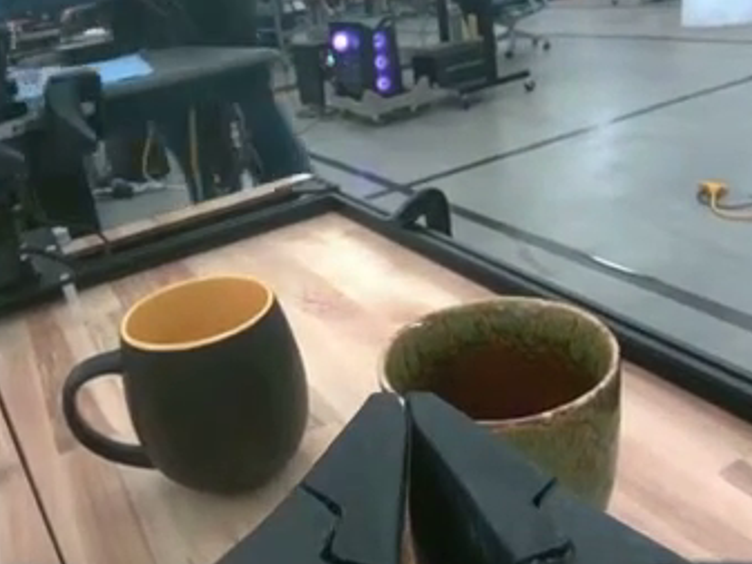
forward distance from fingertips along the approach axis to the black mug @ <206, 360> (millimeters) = 240
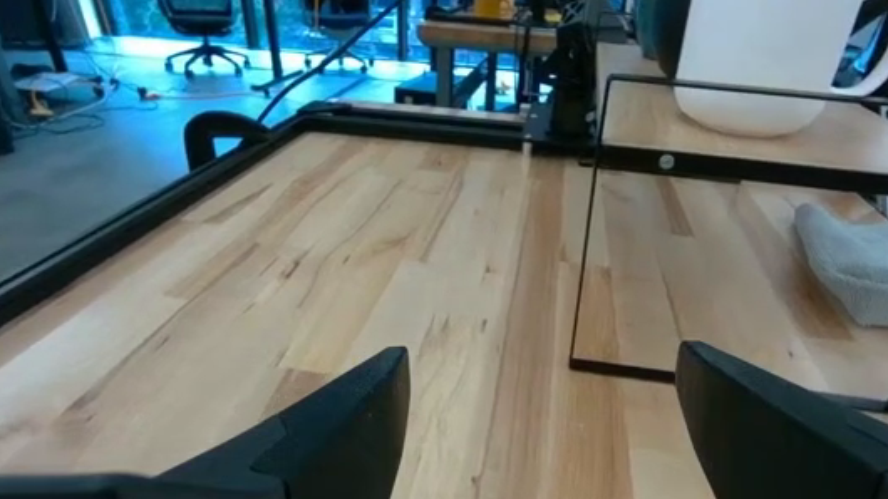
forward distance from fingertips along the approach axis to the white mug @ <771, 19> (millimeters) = 213
